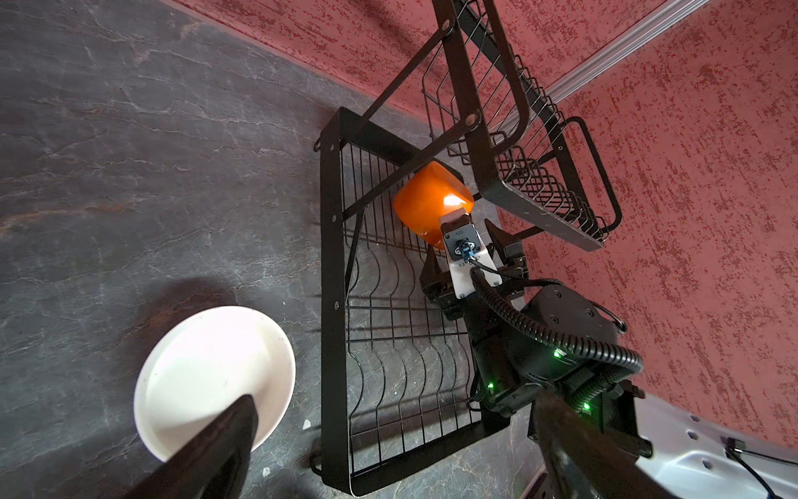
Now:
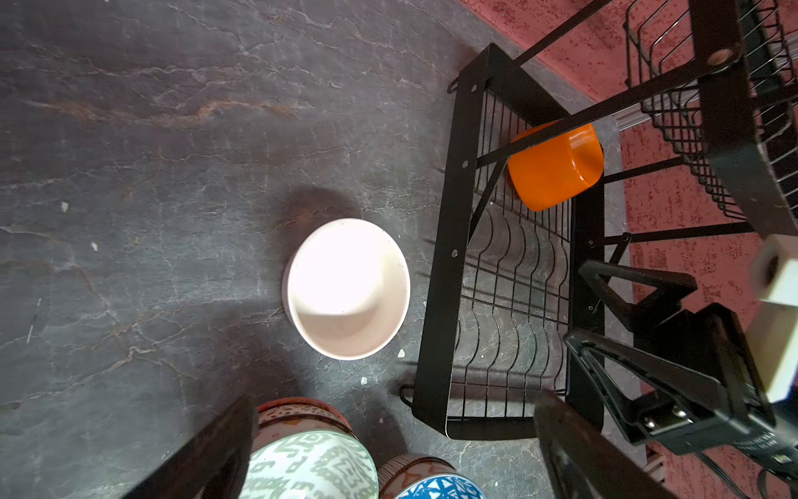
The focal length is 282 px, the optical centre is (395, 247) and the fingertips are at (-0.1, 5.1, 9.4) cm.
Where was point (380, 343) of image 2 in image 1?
[272, 426]
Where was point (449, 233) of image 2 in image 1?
[330, 287]
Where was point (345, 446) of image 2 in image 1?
out of view
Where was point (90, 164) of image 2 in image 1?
out of view
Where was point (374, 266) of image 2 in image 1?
[254, 345]
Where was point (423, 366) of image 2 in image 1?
[325, 428]
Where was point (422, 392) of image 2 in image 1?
[328, 457]
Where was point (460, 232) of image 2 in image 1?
[338, 285]
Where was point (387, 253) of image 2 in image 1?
[265, 329]
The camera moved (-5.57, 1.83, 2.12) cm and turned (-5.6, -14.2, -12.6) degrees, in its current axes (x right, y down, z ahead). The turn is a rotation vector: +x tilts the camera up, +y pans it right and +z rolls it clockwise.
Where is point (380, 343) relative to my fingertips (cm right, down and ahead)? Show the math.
In image 1: (272, 426)
Lens distortion: small
Without the rotation = (272, 426) rotated by (5.6, 14.2, 12.6) degrees = (324, 358)
Shift in x = 324 - 380 = -56 px
Pixels from centre = 324 - 395 = -71 px
Depth = (focal length · move right - pixels from centre · move ahead) / shift = (282 · (-5.57) - (-71) · 2.12) / (-56) = (-1570.74 - (-150.52)) / (-56) = -1420.22 / (-56) = 25.4 cm
Right of the camera ≈ -1.4 cm
Down from the camera ≈ 8.1 cm
From the fingertips = (right, down, depth) - fingertips = (-1.4, 8.1, 25.4) - (-0.1, 5.1, 9.4) = (-1.3, 3.0, 16.0) cm
Between the fingers? no
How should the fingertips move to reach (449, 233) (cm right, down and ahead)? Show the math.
In image 1: (330, 287)
Lens distortion: small
Without the rotation = (330, 287) rotated by (5.6, 14.2, 12.6) degrees = (397, 251)
Shift in x = 397 - 449 = -52 px
Pixels from centre = 397 - 395 = 2 px
Depth = (focal length · move right - pixels from centre · move ahead) / shift = (282 · (-5.57) - 2 · 2.12) / (-52) = (-1570.74 - 4.24) / (-52) = -1574.98 / (-52) = 30.3 cm
Right of the camera = (x - centre x) · depth / focal length = (449 - 395) · 30.3 / 282 = 5.8 cm
Down from the camera = (y - centre y) · depth / focal length = (233 - 247) · 30.3 / 282 = -1.5 cm
From the fingertips = (right, down, depth) - fingertips = (5.8, -1.5, 30.3) - (-0.1, 5.1, 9.4) = (5.9, -6.6, 20.9) cm
Between the fingers? no
